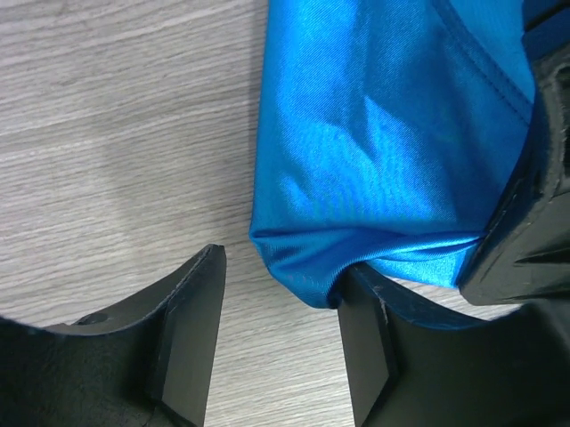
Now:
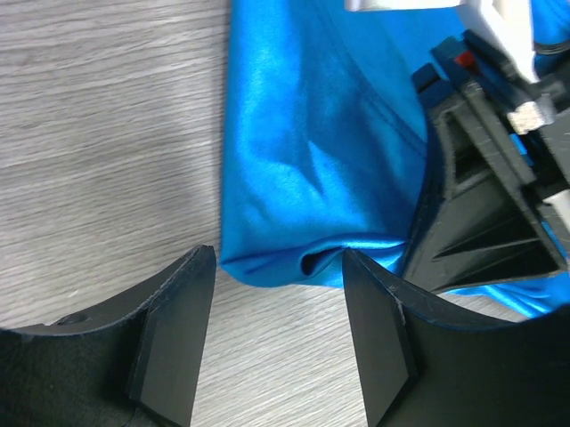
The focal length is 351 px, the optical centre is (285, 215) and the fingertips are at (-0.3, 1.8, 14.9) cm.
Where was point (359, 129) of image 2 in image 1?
[437, 81]
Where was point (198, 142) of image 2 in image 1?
[238, 101]
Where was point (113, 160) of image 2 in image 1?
[148, 120]
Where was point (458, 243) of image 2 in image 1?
[555, 250]
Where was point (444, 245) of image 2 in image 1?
[535, 249]
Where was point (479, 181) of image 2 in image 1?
out of view
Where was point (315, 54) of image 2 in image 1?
out of view
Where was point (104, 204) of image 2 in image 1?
[140, 167]
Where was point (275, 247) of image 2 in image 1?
[312, 225]
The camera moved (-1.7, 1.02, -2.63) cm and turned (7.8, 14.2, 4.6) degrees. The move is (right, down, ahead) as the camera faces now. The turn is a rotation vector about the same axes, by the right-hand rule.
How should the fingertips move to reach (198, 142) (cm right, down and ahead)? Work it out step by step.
Same point in image 1: (238, 101)
Lens distortion: small
Corrected for the turn = (238, 101) rotated by (-7.8, -14.2, -4.6) degrees = (140, 154)
Shift in x = 140 - 198 = -58 px
Pixels from centre = 140 - 285 = -145 px
Depth = (focal length * move right - pixels from centre * move ahead) / shift = (351 * (-1.7) - (-145) * (-2.63)) / (-58) = (-596.7 - 381.35) / (-58) = -978.05 / (-58) = 16.9 cm
Right of the camera = (x - centre x) * depth / focal length = (198 - 285) * 16.9 / 351 = -4.2 cm
Down from the camera = (y - centre y) * depth / focal length = (142 - 215) * 16.9 / 351 = -3.5 cm
Offset = (right, down, depth) - fingertips = (-4.2, -3.5, 16.9) - (-0.3, 1.8, 14.9) = (-3.9, -5.3, 2.0) cm
Would the fingertips close on that exact spot? no
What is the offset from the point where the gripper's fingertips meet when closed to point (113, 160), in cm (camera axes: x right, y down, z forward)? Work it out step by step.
Same point in image 1: (148, 120)
Lens distortion: small
Corrected for the turn = (148, 120) rotated by (-7.8, -14.2, -4.6) degrees = (34, 176)
Shift in x = 34 - 113 = -79 px
Pixels from centre = 34 - 285 = -251 px
Depth = (focal length * move right - pixels from centre * move ahead) / shift = (351 * (-1.7) - (-251) * (-2.63)) / (-79) = (-596.7 - 660.13) / (-79) = -1256.83 / (-79) = 15.9 cm
Right of the camera = (x - centre x) * depth / focal length = (113 - 285) * 15.9 / 351 = -7.8 cm
Down from the camera = (y - centre y) * depth / focal length = (160 - 215) * 15.9 / 351 = -2.5 cm
Offset = (right, down, depth) - fingertips = (-7.8, -2.5, 15.9) - (-0.3, 1.8, 14.9) = (-7.5, -4.3, 1.0) cm
Would the fingertips close on that exact spot? no
